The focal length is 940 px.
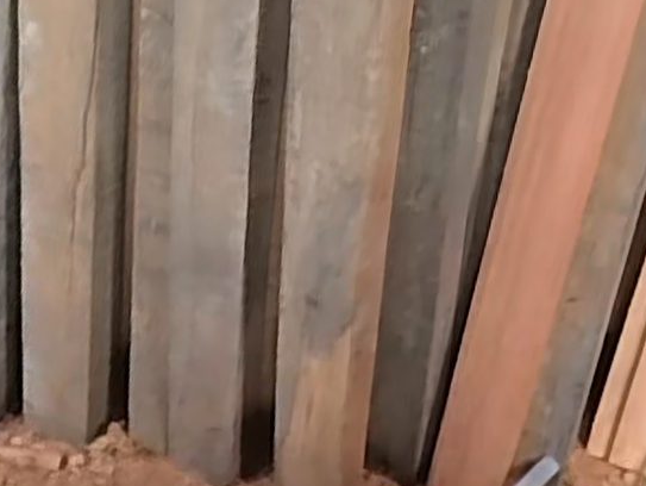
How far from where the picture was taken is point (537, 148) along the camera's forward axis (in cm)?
122.8

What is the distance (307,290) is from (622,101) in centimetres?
47.6

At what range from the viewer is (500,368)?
4.490ft

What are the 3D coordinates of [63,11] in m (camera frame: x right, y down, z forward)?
(-0.301, -0.269, 1.098)

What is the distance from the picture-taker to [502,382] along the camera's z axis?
4.525 feet

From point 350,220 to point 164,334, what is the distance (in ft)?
1.270

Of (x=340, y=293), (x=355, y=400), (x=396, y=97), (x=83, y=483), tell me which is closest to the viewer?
(x=396, y=97)

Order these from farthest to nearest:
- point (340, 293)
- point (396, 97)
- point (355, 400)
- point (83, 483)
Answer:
1. point (83, 483)
2. point (355, 400)
3. point (340, 293)
4. point (396, 97)

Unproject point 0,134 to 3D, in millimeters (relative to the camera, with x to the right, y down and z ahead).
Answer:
(-421, -143, 1243)

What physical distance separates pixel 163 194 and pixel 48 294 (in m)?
0.250

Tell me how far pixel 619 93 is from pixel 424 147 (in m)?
0.290

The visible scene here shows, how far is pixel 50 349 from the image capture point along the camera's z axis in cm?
136.9

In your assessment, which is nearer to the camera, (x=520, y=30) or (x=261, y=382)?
(x=520, y=30)

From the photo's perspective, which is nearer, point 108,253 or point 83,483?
point 108,253

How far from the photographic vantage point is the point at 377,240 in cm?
111.2

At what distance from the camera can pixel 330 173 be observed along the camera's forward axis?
1.040 meters

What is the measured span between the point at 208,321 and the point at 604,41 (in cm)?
64.2

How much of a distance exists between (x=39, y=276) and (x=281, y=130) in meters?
0.431

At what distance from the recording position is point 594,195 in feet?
4.022

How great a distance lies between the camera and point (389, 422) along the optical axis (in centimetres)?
133.5

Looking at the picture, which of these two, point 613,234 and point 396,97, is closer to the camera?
point 396,97

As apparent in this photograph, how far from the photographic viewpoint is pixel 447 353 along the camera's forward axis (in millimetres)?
1318

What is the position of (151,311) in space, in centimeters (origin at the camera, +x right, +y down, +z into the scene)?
(-23.9, 9.5, 132.6)
